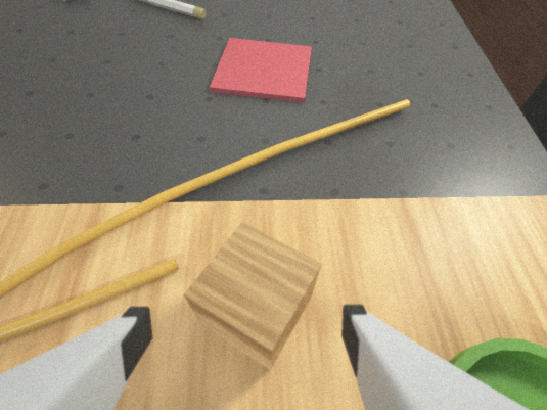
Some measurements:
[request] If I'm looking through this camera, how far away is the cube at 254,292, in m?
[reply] about 0.133 m
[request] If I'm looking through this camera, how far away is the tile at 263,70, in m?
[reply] about 0.293 m
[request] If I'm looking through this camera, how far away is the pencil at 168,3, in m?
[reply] about 0.354 m
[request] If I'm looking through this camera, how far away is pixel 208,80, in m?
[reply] about 0.290 m
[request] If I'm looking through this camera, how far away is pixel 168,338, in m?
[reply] about 0.161 m
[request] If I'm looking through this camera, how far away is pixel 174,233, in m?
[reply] about 0.196 m
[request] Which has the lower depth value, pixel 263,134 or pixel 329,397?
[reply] pixel 329,397
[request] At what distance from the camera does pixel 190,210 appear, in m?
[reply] about 0.206 m
